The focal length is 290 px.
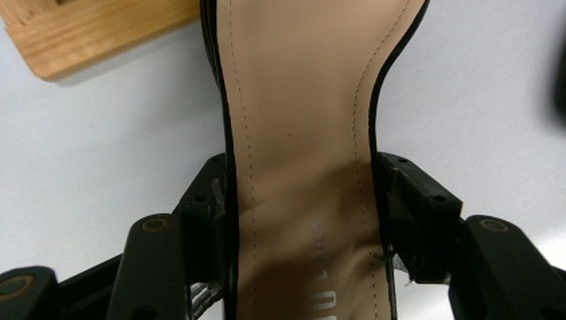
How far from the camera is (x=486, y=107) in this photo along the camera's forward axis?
14.6 cm

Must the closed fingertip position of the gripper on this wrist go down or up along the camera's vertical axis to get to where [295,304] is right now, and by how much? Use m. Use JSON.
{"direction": "down", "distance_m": 0.030}

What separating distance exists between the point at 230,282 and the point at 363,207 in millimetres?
41

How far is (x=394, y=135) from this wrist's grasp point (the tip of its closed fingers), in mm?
57

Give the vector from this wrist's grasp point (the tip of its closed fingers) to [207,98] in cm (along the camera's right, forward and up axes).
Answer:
(-4.3, 1.4, 3.5)

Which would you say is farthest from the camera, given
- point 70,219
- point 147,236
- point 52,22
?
point 70,219

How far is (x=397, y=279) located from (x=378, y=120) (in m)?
0.086

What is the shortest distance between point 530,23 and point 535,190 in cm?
8.7

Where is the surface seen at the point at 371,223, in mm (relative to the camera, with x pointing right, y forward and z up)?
(25, 81, -18)

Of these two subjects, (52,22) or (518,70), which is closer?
(52,22)

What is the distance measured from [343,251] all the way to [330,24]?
0.061 m

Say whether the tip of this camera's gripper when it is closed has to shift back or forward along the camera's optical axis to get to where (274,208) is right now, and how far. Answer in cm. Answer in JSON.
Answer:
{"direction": "back", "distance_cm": 3.7}

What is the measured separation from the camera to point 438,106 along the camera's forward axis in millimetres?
142

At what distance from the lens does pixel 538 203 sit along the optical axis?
160 mm

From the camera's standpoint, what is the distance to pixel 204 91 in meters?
0.127

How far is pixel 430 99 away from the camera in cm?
14.1

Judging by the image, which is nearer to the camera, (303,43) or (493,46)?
(303,43)

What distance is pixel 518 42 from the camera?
0.466 ft

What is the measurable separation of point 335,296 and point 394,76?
0.105 m

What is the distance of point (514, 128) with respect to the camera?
0.492 feet

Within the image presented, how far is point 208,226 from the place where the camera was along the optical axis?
0.066m

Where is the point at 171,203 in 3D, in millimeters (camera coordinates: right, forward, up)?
(-52, 134, -20)

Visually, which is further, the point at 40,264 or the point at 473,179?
the point at 473,179

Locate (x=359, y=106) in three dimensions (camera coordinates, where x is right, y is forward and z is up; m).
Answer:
(0.021, 0.081, 0.015)

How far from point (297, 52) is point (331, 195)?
4.0cm

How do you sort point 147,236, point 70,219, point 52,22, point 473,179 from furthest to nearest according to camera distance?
1. point 473,179
2. point 70,219
3. point 52,22
4. point 147,236

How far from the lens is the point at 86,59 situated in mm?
112
